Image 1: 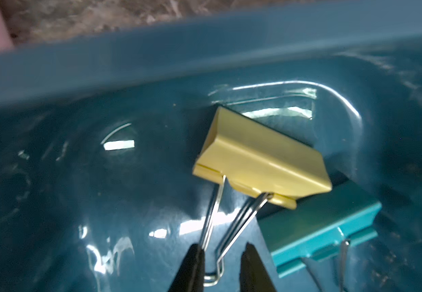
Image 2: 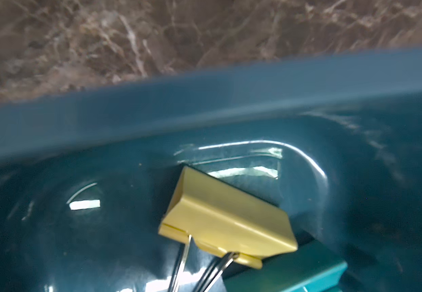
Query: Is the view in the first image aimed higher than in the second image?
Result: no
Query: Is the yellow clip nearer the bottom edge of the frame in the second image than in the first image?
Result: yes
